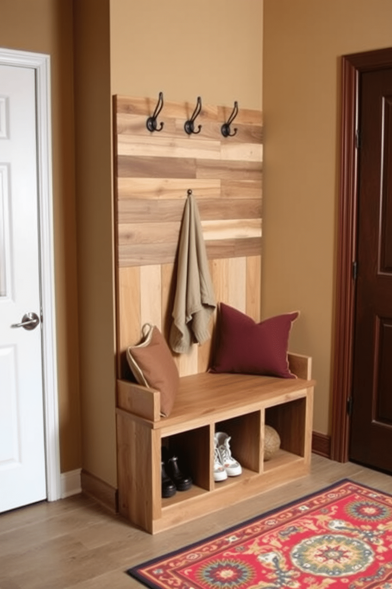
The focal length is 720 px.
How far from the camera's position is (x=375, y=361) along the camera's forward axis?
3.72 meters

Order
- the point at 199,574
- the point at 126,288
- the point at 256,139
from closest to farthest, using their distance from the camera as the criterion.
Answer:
the point at 199,574 → the point at 126,288 → the point at 256,139

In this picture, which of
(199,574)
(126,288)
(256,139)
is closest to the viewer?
(199,574)

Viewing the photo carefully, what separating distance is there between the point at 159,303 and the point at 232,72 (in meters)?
1.30

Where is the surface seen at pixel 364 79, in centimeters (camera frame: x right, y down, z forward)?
(85, -108, 361)

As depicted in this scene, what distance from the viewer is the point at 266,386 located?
11.7ft

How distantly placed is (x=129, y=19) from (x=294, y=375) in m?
1.91

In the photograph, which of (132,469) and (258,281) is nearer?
(132,469)

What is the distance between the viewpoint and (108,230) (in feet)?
10.7

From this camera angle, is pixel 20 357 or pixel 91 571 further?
pixel 20 357

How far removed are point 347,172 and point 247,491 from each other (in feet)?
5.50

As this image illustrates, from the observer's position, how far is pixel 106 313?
333cm

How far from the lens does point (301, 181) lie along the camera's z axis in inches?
154

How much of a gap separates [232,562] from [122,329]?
1.13 m

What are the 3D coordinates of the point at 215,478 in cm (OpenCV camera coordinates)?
(9, 87, 339)

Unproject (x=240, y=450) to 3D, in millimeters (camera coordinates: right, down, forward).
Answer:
(225, 781, 3598)

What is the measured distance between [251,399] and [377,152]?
1.39 metres

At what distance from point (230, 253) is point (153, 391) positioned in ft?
3.56

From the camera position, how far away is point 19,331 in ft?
10.9

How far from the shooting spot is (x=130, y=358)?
3195mm

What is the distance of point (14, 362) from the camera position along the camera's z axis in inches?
131

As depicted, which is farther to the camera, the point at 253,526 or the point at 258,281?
the point at 258,281

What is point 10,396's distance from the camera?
3.32 metres
